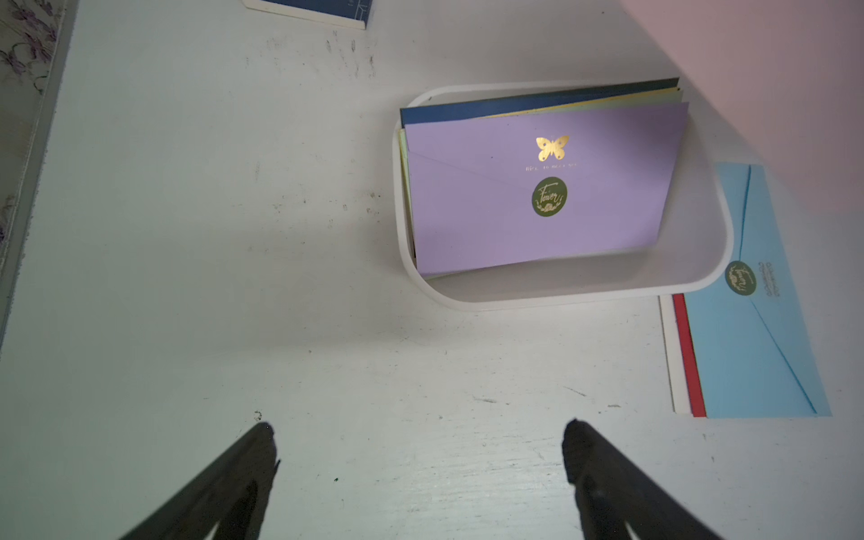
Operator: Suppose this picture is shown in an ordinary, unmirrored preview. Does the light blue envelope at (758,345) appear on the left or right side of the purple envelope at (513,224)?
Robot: Right.
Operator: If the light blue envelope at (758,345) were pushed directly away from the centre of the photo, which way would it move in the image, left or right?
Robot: Right.
